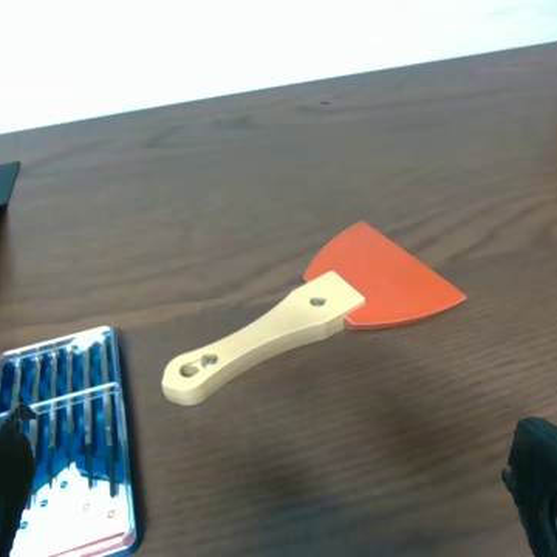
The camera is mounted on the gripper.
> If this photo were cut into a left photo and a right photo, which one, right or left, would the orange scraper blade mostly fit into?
right
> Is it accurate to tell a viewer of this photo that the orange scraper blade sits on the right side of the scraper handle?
yes
